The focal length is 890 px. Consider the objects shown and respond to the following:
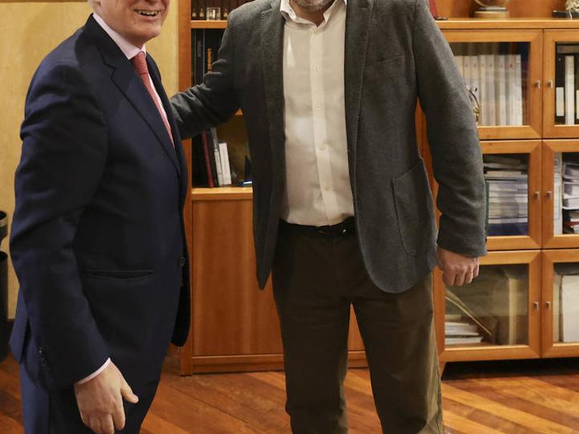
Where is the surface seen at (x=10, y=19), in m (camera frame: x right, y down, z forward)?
(-1.22, -0.86, 3.87)

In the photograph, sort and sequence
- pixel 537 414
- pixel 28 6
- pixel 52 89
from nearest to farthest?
pixel 52 89 < pixel 537 414 < pixel 28 6

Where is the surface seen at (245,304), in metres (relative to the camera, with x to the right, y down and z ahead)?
(-0.18, 0.37, 3.73)

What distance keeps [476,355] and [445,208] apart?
1.65 meters

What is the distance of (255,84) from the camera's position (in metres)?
2.17

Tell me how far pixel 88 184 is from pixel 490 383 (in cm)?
247

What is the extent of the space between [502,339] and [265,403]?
3.41ft

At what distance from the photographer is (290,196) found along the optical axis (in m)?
2.16

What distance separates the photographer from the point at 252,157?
7.33ft

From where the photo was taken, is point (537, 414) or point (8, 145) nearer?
point (537, 414)

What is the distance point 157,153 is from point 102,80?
0.17 meters

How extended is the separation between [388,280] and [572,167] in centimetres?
189

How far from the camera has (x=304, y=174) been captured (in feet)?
6.99

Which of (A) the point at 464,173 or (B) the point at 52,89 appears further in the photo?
(A) the point at 464,173

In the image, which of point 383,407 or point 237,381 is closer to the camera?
point 383,407

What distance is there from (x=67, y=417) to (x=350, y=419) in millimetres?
1761

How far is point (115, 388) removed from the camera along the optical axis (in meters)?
1.60

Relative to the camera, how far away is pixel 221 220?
3.67 m

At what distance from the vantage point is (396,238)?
2083 millimetres

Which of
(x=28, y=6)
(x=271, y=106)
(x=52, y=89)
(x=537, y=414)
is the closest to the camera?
(x=52, y=89)

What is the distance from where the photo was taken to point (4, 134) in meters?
3.95

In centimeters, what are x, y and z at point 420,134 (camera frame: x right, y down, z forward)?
(53, -33, 360)

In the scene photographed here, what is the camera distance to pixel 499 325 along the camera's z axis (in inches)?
146
